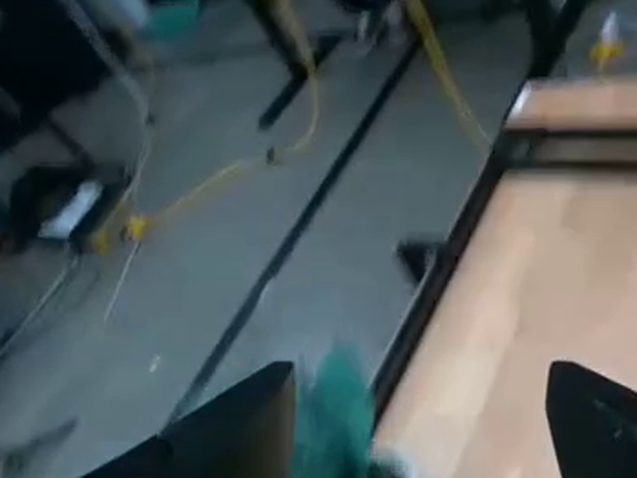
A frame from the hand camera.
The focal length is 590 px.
the spot at (404,216) z distance from camera - 2.29 m.
the spot at (240,360) camera range - 2.19 m.
the spot at (20,135) range from camera - 3.92 m.
the spot at (99,440) depth - 2.26 m.
camera range to the spot at (2,354) - 3.07 m.
the spot at (291,4) camera distance - 3.99 m.
distance from the spot at (240,360) to the spot at (2,354) - 1.58 m.
